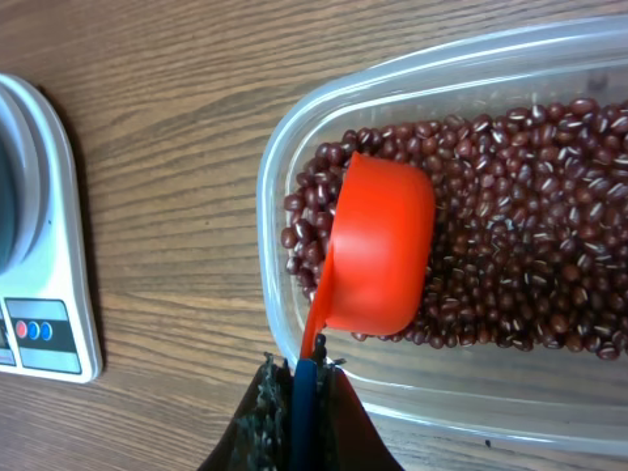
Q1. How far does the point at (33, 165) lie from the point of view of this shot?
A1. 10.4 inches.

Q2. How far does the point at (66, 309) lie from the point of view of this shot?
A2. 11.2 inches.

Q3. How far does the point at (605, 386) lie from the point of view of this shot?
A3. 7.0 inches.

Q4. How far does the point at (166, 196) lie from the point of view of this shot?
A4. 10.5 inches.

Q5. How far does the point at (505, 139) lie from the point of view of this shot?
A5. 6.1 inches.

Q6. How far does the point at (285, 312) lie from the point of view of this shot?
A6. 6.2 inches.

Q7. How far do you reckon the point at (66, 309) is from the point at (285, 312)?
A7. 8.0 inches.

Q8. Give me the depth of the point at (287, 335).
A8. 6.1 inches.

